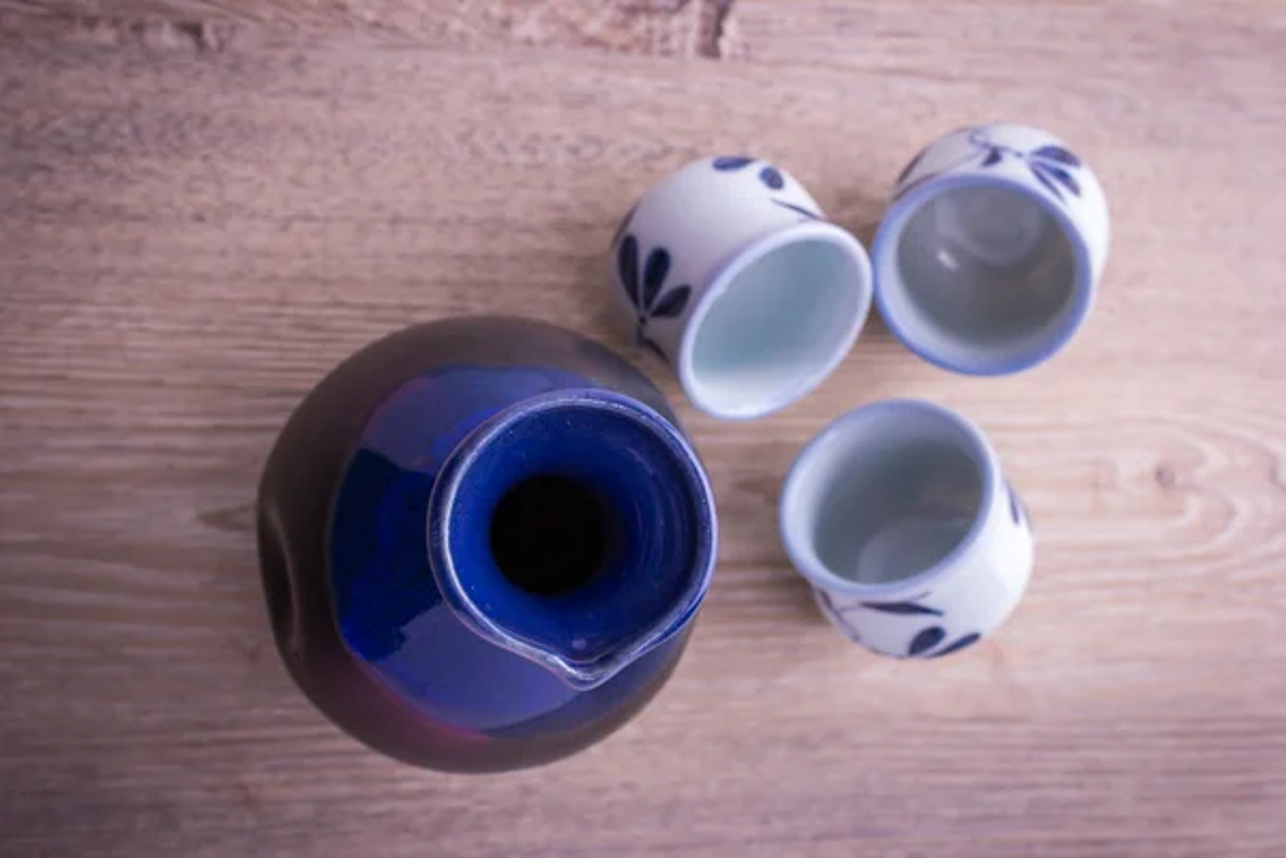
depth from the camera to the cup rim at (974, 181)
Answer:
The camera is 41.1cm from the cup rim at (974, 181).
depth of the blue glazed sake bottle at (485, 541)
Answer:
The camera is 32.5cm from the blue glazed sake bottle at (485, 541).
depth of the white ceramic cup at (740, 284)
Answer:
The camera is 42.6cm from the white ceramic cup at (740, 284).
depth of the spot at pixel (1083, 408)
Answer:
The camera is 45.3cm from the spot at pixel (1083, 408).
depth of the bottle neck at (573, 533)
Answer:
The camera is 33.8cm from the bottle neck at (573, 533).
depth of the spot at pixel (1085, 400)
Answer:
The camera is 45.3cm from the spot at pixel (1085, 400).
